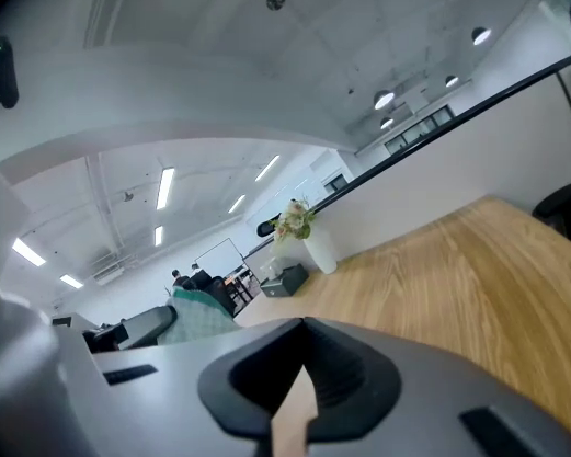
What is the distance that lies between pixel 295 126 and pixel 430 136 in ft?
8.169

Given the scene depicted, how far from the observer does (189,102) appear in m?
1.177

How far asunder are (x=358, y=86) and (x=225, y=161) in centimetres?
382.7

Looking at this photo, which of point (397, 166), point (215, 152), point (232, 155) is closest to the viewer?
point (397, 166)

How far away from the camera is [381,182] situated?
49.4cm

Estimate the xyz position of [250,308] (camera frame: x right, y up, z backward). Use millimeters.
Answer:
(-197, -432, -841)

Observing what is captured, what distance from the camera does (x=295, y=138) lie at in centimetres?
256.5

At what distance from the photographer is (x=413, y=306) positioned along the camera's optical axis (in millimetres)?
237

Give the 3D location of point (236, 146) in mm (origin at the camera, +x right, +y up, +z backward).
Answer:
(-1177, 1923, -3649)

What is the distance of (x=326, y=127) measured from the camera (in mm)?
3531

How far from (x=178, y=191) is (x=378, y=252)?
15.152ft

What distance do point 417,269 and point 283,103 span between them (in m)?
3.026

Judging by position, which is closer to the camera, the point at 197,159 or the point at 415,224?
the point at 415,224

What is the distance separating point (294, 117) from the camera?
250.7cm

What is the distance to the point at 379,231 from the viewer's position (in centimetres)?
55.4

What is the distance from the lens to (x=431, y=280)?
0.256 m

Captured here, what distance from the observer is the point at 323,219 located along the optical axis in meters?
0.669

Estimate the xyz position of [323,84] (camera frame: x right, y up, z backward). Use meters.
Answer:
(0.736, 3.080, -2.849)

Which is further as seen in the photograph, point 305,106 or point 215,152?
point 215,152

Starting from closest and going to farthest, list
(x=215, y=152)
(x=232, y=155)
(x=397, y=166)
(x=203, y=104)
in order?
(x=397, y=166), (x=203, y=104), (x=215, y=152), (x=232, y=155)

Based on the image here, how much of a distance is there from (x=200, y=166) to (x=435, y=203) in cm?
423.2

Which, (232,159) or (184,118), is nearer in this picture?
(184,118)

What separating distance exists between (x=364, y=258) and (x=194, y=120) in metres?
1.599
